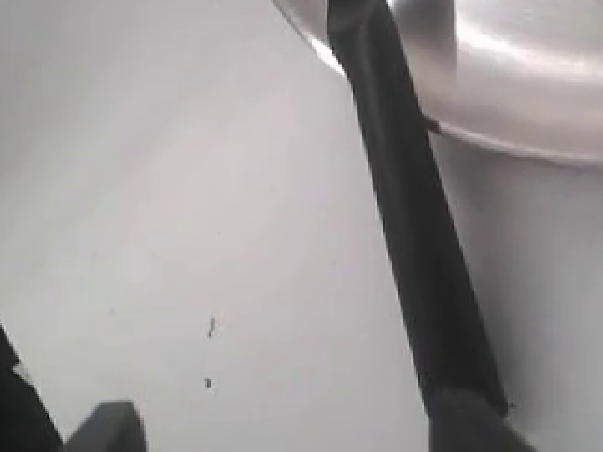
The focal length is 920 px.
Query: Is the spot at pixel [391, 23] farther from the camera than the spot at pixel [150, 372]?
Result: No.
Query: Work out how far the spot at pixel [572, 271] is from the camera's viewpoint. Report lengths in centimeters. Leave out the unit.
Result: 24.2
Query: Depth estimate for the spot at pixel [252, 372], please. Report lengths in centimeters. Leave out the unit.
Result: 29.5
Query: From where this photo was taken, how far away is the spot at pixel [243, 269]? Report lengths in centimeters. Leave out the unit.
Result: 29.6
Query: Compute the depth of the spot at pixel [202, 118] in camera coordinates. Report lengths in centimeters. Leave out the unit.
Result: 30.4
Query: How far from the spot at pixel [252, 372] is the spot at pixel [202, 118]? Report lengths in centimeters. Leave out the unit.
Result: 8.5
